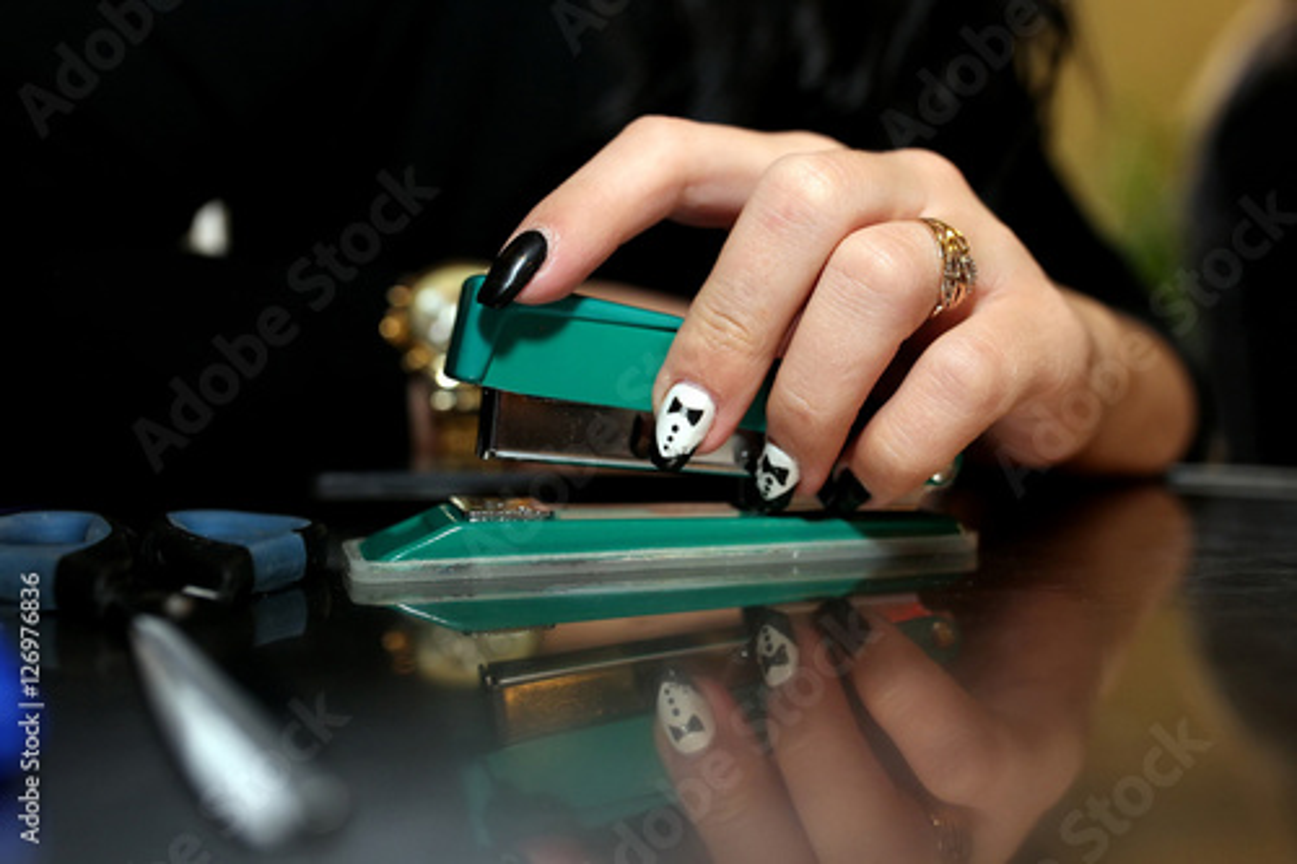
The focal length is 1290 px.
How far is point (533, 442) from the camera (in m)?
0.269
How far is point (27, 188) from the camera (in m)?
0.398
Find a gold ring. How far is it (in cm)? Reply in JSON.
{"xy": [953, 265], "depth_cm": 27.4}
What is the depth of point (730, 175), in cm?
29.5
